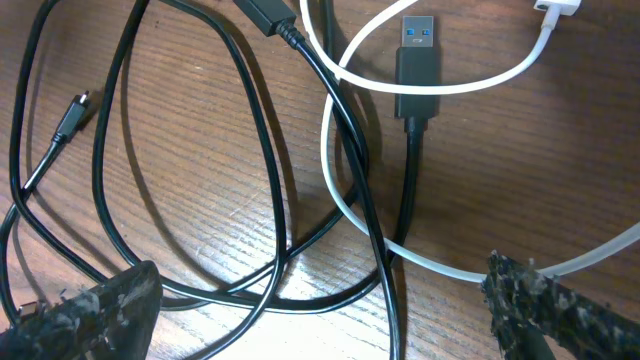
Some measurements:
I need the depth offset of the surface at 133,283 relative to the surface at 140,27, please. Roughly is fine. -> -9 cm.
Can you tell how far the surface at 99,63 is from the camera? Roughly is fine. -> 18 cm.
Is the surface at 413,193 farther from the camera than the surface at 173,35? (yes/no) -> No.
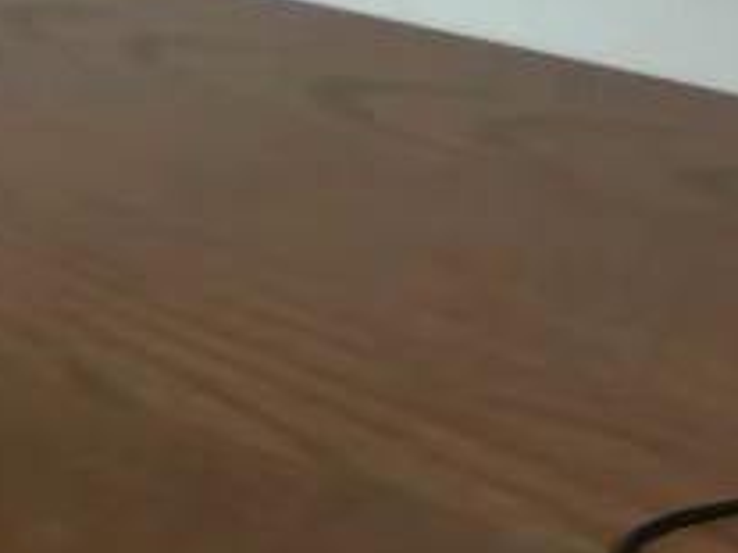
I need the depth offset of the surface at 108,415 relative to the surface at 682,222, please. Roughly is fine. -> -10 cm.
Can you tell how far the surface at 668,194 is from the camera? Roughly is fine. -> 51 cm.
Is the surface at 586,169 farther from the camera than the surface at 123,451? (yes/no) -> Yes.
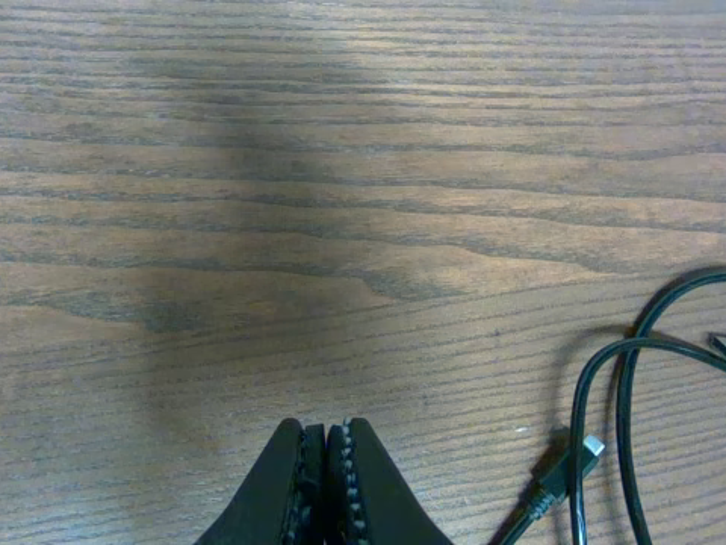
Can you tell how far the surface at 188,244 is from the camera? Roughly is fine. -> 17 cm.
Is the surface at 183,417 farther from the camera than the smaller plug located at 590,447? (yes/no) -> No.
